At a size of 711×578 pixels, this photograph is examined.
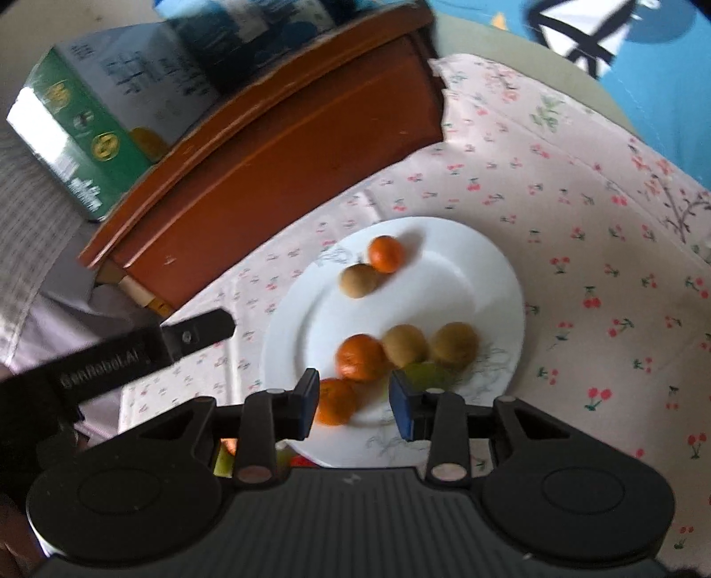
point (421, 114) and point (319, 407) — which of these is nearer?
point (319, 407)

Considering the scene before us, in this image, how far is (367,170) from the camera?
1.157 ft

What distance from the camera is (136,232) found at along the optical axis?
0.325 metres

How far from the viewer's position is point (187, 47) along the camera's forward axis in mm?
385

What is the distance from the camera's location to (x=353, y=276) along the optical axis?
25.3cm

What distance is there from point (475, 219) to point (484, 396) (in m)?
0.154

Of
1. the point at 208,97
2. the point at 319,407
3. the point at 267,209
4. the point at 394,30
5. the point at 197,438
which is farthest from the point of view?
the point at 208,97

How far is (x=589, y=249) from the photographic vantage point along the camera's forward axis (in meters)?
0.189

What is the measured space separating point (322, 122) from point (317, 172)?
0.058 meters

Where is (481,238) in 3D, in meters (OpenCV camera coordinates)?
(0.095, -0.044, 0.226)

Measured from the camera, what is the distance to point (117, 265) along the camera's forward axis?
351 mm

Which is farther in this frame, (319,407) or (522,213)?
(522,213)

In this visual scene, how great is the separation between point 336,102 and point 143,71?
0.851ft

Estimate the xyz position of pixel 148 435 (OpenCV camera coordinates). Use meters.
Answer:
(-0.050, 0.034, 0.066)

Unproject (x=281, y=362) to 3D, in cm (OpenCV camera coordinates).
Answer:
(-5.6, 5.1, 26.0)

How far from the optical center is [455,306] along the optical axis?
0.219m

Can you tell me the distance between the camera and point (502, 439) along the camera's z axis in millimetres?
70

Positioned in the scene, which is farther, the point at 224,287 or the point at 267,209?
the point at 224,287

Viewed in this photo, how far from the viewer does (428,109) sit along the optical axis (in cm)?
31.2

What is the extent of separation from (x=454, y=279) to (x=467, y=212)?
7.5 centimetres

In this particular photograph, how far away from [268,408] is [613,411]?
172mm

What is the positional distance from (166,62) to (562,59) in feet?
1.573

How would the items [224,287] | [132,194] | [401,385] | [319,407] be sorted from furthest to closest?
[224,287], [132,194], [319,407], [401,385]
